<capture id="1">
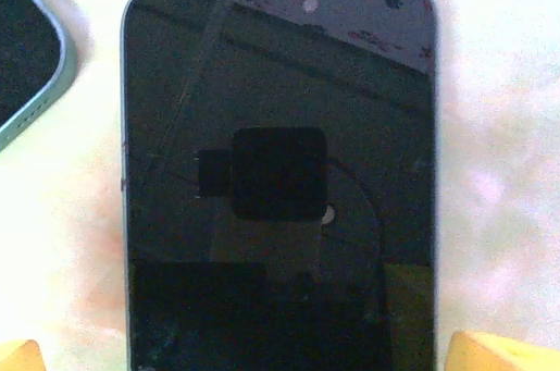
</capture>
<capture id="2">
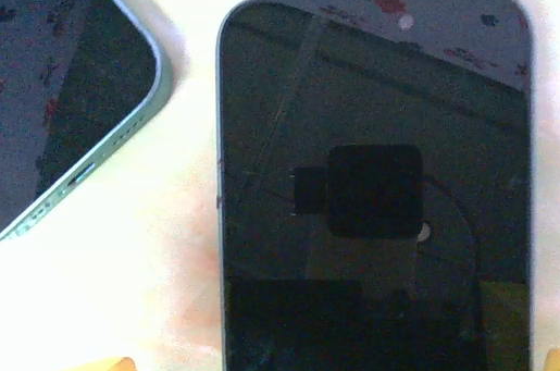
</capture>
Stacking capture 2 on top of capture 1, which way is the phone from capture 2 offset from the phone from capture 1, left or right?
right

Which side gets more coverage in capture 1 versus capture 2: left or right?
right

